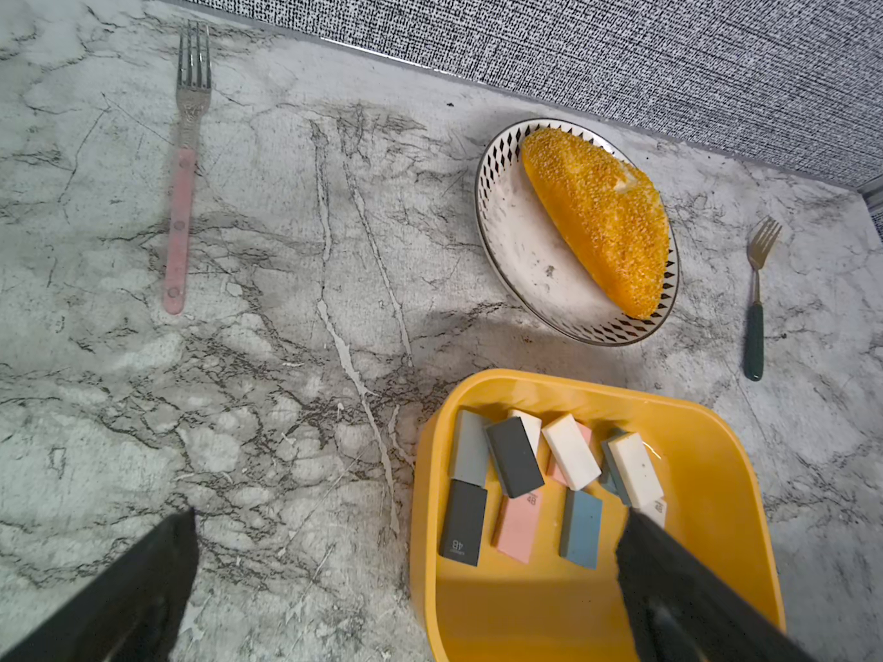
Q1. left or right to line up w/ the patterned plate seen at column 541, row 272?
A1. Right

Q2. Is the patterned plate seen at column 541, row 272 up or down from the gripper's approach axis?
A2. Down

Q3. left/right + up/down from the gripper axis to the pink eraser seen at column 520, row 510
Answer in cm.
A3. Right 8.2 cm / down 16.9 cm

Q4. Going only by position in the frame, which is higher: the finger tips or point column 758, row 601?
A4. The finger tips

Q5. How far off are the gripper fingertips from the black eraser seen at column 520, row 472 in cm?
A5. 21.1 cm

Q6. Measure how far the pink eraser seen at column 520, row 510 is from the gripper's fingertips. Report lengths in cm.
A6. 23.1 cm

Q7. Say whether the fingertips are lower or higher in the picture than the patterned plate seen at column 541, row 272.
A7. Lower

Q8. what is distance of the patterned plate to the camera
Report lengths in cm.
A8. 37.0 cm

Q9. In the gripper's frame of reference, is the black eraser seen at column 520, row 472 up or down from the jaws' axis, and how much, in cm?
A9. Down 13.9 cm

